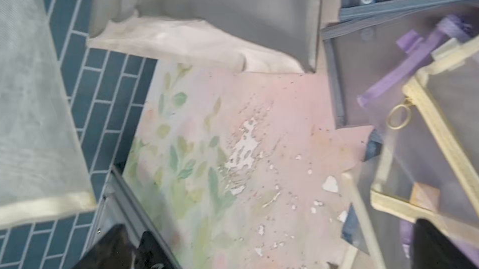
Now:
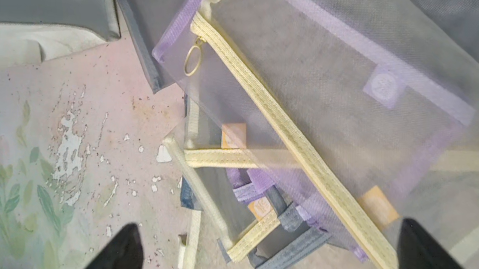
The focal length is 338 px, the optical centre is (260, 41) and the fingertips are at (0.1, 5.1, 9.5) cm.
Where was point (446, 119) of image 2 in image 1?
out of view
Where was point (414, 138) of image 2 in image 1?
out of view
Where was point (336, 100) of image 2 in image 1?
out of view
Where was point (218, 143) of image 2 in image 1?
[406, 197]
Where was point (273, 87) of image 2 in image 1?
out of view
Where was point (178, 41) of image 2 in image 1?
[383, 95]
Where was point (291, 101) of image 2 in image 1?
out of view
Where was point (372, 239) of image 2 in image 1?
out of view
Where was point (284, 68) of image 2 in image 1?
out of view
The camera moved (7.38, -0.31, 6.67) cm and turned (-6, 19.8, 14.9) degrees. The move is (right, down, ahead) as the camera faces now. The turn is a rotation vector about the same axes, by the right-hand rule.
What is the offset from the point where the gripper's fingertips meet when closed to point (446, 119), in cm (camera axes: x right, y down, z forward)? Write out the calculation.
Match in image 1: out of view, so can't triangulate
Estimated depth ≈ 19.0 cm
Right of the camera ≈ 10.4 cm
Down from the camera ≈ 4.1 cm
Offset = (right, down, depth) - fingertips = (10.4, 4.1, 19.0) - (0.1, 5.1, 9.5) = (10.3, -1.0, 9.5) cm
Between the fingers? no
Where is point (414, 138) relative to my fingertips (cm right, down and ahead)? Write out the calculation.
Match in image 1: out of view, so can't triangulate
Estimated depth ≈ 19.7 cm
Right of the camera ≈ 9.0 cm
Down from the camera ≈ 5.3 cm
Offset = (right, down, depth) - fingertips = (9.0, 5.3, 19.7) - (0.1, 5.1, 9.5) = (8.9, 0.2, 10.2) cm
Between the fingers? no
